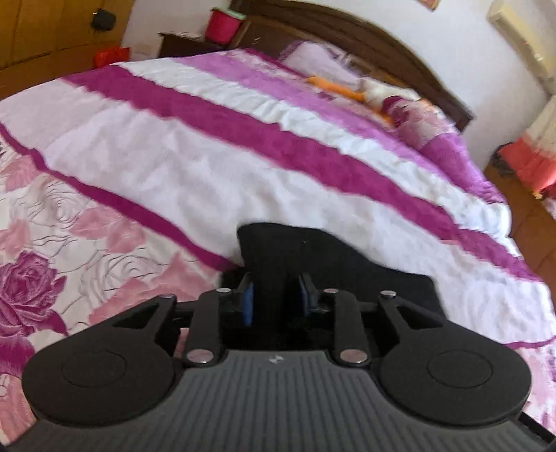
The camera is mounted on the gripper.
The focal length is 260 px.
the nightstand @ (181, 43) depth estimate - 1338 millimeters
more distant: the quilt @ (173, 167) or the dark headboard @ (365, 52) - the dark headboard
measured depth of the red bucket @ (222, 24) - 1381 millimeters
